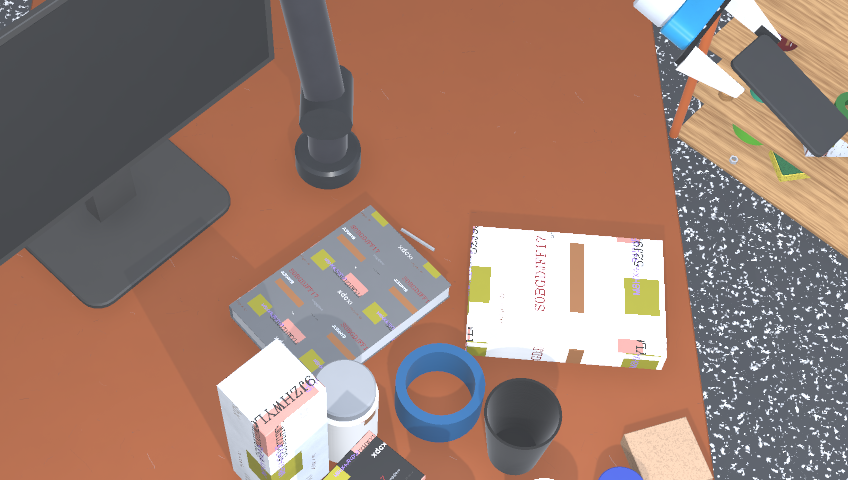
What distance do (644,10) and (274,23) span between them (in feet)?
1.715

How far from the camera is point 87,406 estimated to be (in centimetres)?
147.0

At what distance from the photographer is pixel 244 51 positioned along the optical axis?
5.150 feet

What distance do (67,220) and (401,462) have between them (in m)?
0.574

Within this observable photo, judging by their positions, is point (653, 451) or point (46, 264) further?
point (46, 264)

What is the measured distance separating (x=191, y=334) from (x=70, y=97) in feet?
1.022

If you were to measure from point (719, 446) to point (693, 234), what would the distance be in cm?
46.1

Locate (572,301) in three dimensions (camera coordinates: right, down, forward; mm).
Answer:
(170, 70, 1530)

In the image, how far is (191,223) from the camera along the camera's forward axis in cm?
158.9

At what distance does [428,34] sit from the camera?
177.2 cm

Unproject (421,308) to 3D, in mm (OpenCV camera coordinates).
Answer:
(-3, 78, 1528)

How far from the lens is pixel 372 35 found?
1766 millimetres

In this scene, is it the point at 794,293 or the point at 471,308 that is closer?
the point at 471,308

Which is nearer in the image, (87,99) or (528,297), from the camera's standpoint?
(87,99)

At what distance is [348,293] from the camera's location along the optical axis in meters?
1.527

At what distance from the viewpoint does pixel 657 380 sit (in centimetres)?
151.9

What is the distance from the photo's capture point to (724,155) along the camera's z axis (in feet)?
9.219
